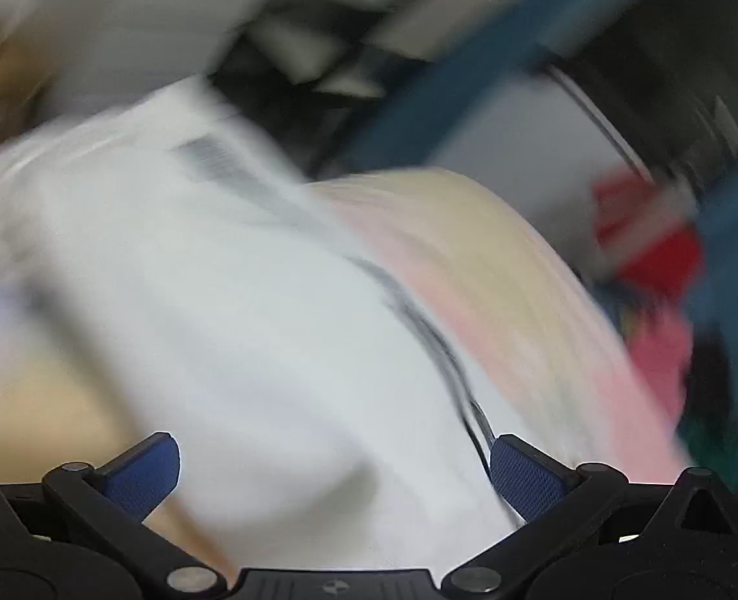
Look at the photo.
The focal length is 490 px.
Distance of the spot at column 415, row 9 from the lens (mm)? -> It's about 1058 mm away.
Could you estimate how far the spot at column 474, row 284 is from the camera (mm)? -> Roughly 488 mm from the viewpoint.
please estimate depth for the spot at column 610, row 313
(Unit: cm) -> The depth is 150.0 cm.
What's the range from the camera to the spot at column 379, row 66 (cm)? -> About 166.3 cm.
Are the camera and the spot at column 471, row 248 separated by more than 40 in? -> Nope.
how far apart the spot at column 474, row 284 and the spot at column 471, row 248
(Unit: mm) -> Roughly 62 mm in a straight line.
